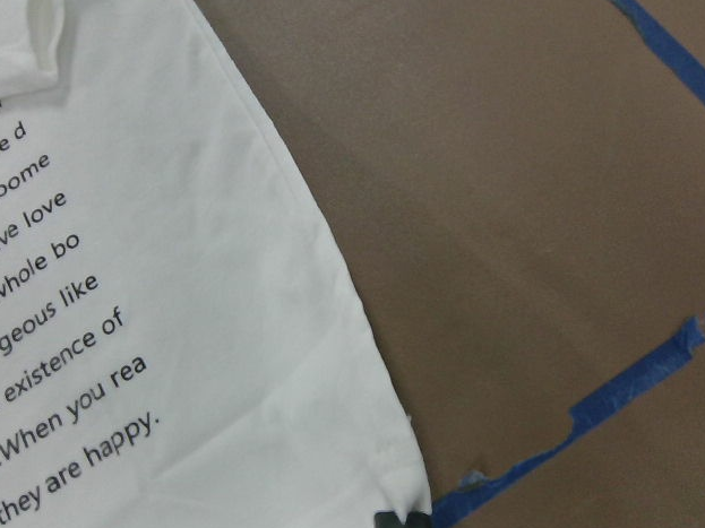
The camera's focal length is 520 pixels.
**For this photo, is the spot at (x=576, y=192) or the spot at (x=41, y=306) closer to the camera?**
the spot at (x=576, y=192)

